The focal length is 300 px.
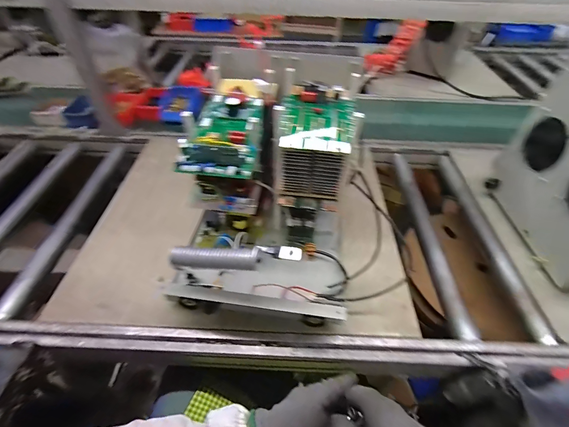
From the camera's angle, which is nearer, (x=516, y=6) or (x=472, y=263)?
(x=472, y=263)

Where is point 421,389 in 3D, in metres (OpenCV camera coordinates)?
(0.391, 0.502, 0.853)

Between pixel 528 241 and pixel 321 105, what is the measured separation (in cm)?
54.2

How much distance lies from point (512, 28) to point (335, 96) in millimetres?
1698

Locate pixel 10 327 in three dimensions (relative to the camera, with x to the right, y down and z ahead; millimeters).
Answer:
(-486, 202, 529)

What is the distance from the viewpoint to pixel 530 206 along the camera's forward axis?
0.660 m

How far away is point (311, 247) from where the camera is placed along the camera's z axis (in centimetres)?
61.0

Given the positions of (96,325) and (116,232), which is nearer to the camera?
(96,325)

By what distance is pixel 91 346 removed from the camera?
0.515m

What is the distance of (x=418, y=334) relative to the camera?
53.3 cm

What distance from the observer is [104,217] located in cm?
70.0

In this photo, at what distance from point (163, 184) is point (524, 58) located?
1.862 meters

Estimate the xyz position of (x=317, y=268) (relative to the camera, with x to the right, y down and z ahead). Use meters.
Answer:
(0.074, 0.121, 0.661)

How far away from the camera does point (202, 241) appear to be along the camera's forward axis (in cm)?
61.7

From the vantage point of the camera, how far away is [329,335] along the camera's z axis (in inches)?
21.06

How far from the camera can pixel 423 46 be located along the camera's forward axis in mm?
1205

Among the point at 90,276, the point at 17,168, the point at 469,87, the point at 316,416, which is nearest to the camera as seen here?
the point at 316,416

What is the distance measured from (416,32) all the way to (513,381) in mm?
1240

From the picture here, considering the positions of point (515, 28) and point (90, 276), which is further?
point (515, 28)

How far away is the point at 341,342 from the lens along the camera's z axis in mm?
526

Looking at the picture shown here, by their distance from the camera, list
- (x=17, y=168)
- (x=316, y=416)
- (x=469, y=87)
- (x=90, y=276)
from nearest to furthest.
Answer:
(x=316, y=416) → (x=90, y=276) → (x=17, y=168) → (x=469, y=87)

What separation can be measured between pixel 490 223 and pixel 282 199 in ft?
1.726

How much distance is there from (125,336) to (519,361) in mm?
676
